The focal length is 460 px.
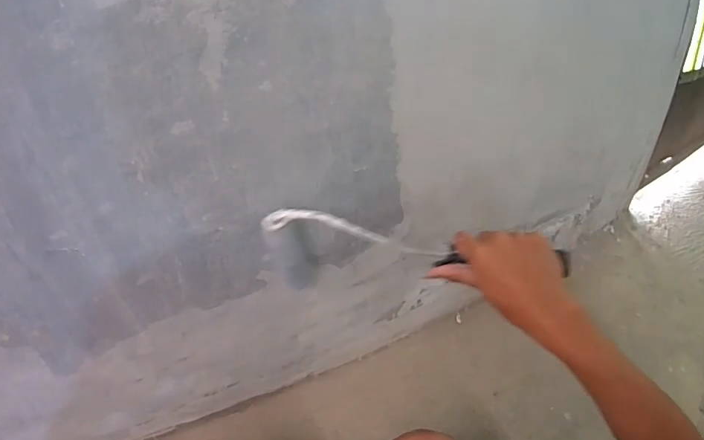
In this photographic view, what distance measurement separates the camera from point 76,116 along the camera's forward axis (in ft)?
1.014

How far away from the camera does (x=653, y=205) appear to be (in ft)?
3.858

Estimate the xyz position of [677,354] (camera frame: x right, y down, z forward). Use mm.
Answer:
(758, 279, 822)

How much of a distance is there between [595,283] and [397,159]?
2.275 ft

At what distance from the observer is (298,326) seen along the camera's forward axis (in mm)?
653

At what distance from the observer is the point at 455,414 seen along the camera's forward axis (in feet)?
2.437

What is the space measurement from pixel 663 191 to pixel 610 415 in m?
1.234

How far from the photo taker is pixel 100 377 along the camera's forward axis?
51.0 cm

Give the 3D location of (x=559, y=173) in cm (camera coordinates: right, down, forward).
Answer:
(36.5, -8.5, 74.2)

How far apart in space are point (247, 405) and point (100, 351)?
33.0 centimetres

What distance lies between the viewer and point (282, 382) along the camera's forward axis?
731mm

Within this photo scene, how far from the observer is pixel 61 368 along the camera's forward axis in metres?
0.464

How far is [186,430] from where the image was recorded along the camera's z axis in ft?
2.268

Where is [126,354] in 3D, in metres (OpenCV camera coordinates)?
(-0.280, 0.167, 0.507)

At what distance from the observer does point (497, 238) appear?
42.5cm
